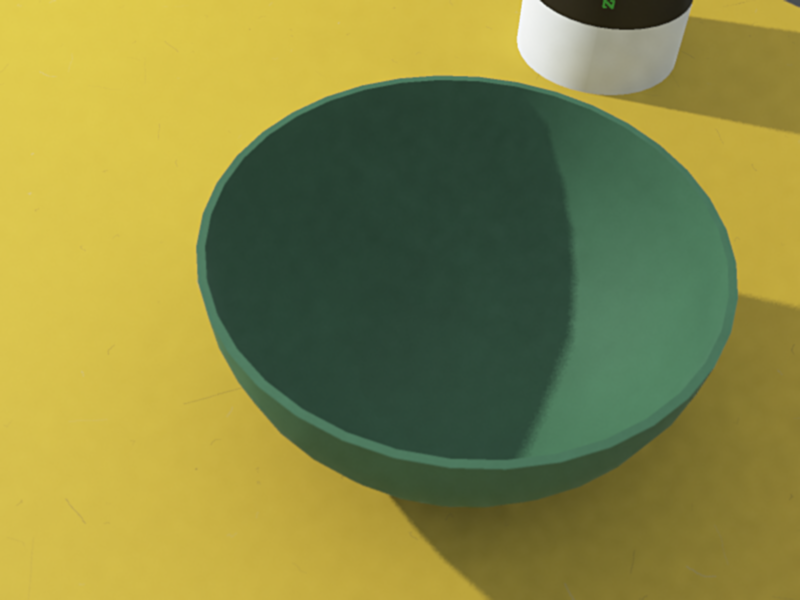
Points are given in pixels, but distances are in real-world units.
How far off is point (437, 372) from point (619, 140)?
0.379 ft

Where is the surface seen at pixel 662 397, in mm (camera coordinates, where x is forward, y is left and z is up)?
(348, -91, -34)

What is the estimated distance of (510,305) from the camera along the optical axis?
423mm

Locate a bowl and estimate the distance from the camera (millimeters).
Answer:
[465,287], 428 millimeters

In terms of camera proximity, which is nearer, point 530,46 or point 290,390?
point 290,390

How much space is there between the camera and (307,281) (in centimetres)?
40.6

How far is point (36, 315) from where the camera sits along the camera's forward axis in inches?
16.46

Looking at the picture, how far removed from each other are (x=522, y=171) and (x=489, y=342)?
0.241 ft

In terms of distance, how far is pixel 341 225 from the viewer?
0.42m

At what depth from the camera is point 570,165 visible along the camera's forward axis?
41.1 centimetres

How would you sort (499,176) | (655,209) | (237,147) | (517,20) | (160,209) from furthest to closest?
(517,20), (237,147), (160,209), (499,176), (655,209)

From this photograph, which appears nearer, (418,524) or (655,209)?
(418,524)

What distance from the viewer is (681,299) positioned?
37.1cm

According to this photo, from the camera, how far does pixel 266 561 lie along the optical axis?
0.35m

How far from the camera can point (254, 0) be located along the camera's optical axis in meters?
0.58

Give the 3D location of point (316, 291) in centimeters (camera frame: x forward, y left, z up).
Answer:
(40.8, 3.4, 0.3)

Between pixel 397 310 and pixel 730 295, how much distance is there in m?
0.14

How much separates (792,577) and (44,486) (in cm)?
26.9
